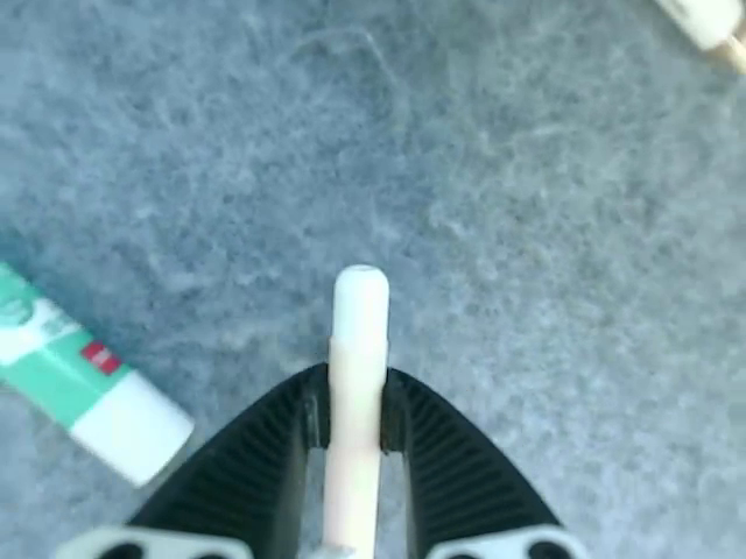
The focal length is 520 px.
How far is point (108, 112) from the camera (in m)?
0.125
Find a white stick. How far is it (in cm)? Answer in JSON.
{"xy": [359, 332], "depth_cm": 11.8}
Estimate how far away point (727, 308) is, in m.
0.135
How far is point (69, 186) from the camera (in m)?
0.129
